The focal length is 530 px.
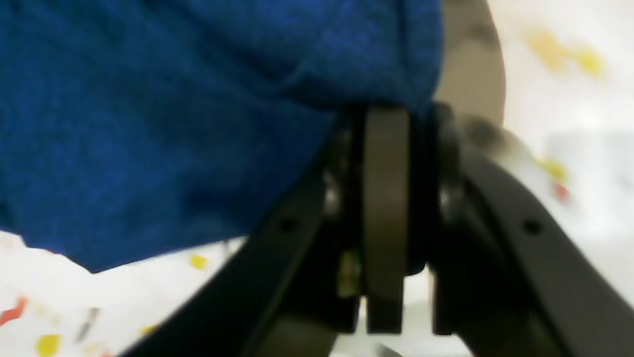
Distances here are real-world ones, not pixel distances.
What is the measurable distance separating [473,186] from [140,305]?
0.185 meters

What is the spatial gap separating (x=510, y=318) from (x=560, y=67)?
0.108 metres

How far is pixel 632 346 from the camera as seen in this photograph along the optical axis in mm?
55

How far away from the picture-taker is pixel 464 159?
0.313 ft

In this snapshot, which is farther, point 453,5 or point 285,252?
point 453,5

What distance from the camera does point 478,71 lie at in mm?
162

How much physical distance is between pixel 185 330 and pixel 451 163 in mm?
52

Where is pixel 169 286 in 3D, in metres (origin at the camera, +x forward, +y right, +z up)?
(0.230, -0.059, -0.045)

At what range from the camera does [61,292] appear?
0.824 feet

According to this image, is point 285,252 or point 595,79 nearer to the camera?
point 285,252

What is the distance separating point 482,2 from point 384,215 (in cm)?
9.4

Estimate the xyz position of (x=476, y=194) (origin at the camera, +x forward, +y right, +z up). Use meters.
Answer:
(0.087, 0.027, -0.003)

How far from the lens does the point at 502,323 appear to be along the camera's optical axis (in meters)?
0.075

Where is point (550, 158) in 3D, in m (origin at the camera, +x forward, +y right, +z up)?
(0.162, 0.075, 0.007)

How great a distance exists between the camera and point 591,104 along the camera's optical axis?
0.500ft

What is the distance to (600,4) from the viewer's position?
144 millimetres

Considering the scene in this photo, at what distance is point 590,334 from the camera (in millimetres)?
57

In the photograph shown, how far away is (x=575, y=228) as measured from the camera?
164 millimetres

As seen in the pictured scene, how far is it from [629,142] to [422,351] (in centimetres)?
10.5

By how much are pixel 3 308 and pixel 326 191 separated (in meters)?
0.231
